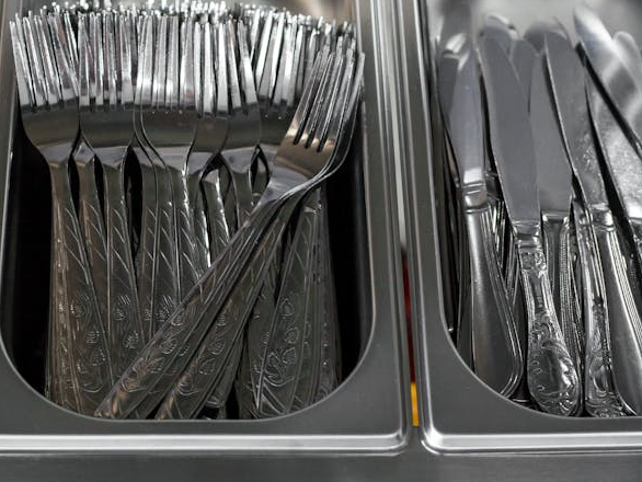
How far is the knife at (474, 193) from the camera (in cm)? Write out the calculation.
Opposite edges: (447, 42), (500, 393)
Actual span across the line of sight ≈ 21.7 cm
Span in the image = √((500 - 447)² + (393 - 42)²) = 355 px
Focal length ≈ 1110 px
Distance = focal length · actual span / span in the image = 1110 · 21.7 / 355 = 67.9 cm
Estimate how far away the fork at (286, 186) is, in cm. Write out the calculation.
Opposite edges: (360, 56), (134, 419)
Actual span across the line of sight ≈ 25.5 cm
Span in the image = √((360 - 134)² + (419 - 56)²) = 428 px
Distance = focal length · actual span / span in the image = 1110 · 25.5 / 428 = 66.1 cm
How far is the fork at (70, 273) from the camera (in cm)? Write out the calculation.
Opposite edges: (42, 9), (83, 413)
Actual span across the line of sight ≈ 25.3 cm
Span in the image = √((83 - 42)² + (413 - 9)²) = 406 px
Distance = focal length · actual span / span in the image = 1110 · 25.3 / 406 = 69.2 cm
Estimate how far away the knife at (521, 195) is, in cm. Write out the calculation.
Opposite edges: (499, 22), (559, 415)
Actual span across the line of sight ≈ 24.5 cm
Span in the image = √((559 - 499)² + (415 - 22)²) = 398 px
Distance = focal length · actual span / span in the image = 1110 · 24.5 / 398 = 68.3 cm
